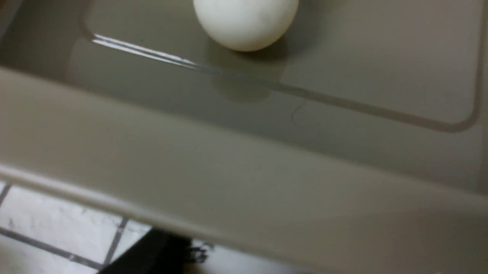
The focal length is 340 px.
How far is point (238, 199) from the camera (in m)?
0.042
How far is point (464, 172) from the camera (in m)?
0.132
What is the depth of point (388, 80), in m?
0.144
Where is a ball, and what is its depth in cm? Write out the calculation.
Position in the image: (244, 24)
Edges: (201, 25), (289, 25)
Size in the image = 289 - 201 = 88 px
Real size ≈ 3.3 cm
Distance = focal length × real size / size in the image = 340 × 3.3 / 88 = 12.8 cm
